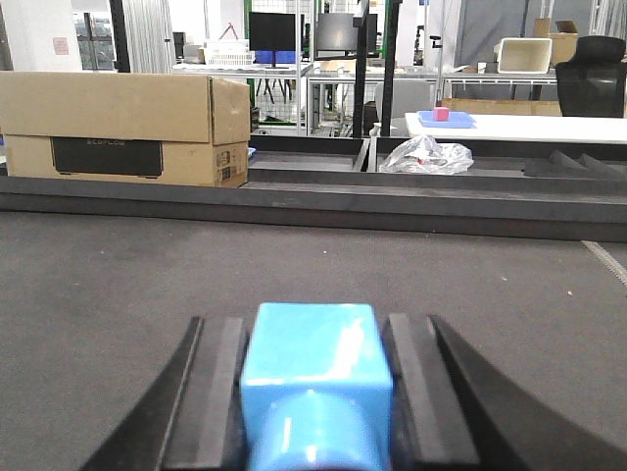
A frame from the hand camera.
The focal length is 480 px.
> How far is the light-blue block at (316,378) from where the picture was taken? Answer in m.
Roughly 0.09 metres.
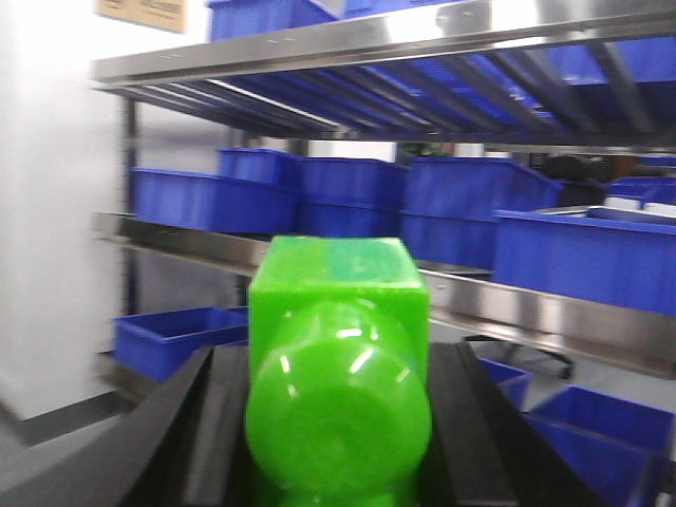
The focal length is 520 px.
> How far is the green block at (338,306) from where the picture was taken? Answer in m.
Roughly 0.09 metres.
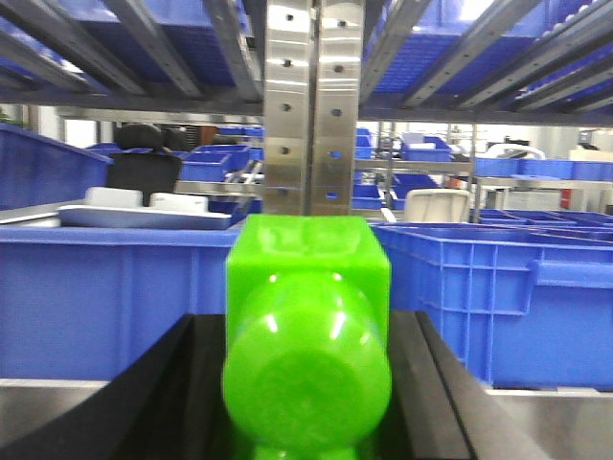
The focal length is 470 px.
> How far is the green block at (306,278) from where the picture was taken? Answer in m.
Roughly 0.09 metres.
